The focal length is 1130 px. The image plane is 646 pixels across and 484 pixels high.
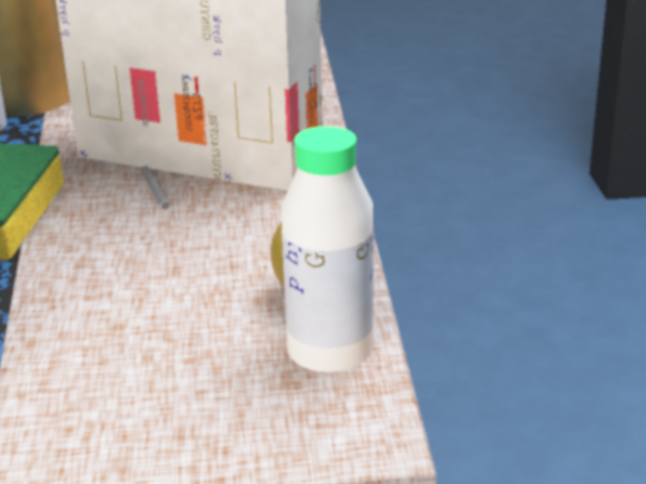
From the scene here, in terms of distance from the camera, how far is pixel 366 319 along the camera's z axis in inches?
23.62

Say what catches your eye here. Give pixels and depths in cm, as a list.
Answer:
- bottle (327,254): 56.8 cm
- box (187,5): 74.3 cm
- sponge (2,195): 72.1 cm

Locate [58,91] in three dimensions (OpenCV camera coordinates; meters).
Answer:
(-0.209, -0.120, 0.910)

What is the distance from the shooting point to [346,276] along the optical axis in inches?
22.72

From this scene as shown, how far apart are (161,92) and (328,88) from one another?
0.201 meters

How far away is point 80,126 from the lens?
2.705 feet

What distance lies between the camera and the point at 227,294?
0.673m

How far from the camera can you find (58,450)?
0.558 m

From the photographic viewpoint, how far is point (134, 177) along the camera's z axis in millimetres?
810

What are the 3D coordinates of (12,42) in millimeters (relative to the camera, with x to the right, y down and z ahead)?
(-234, -152, 872)

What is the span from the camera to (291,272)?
23.02 inches

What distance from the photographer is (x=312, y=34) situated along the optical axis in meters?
0.770
